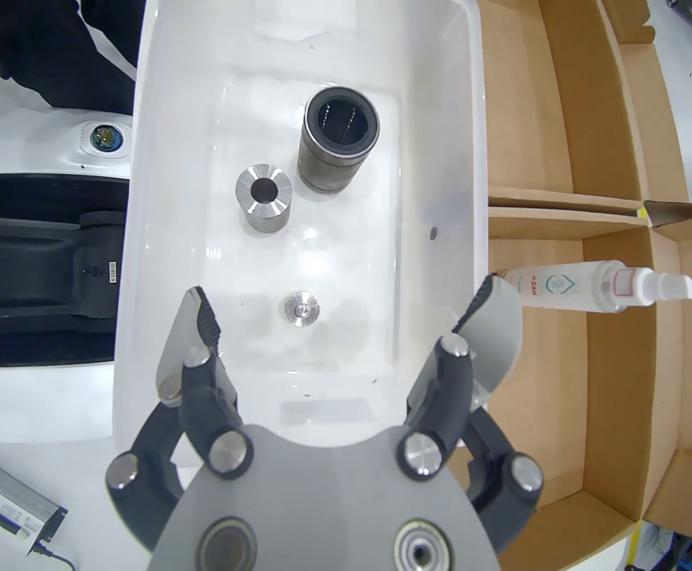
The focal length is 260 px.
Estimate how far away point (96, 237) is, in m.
0.47
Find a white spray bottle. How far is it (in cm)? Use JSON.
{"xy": [584, 286], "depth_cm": 18.2}
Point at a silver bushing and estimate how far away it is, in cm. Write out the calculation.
Position in the image: (263, 196)
Edge pixels: (237, 198), (291, 198)
Size in the image = 291 - 237 = 54 px
Real size: about 3.6 cm
Depth = focal length * real size / size in the image = 260 * 3.6 / 54 = 17.3 cm
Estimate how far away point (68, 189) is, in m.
0.41
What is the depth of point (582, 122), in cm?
27.1
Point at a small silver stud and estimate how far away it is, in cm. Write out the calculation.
Position in the image: (302, 309)
Edge pixels: (292, 293), (310, 324)
Size in the image = sqrt((310 - 292)^2 + (324 - 293)^2) = 36 px
Real size: about 3.1 cm
Depth = focal length * real size / size in the image = 260 * 3.1 / 36 = 22.4 cm
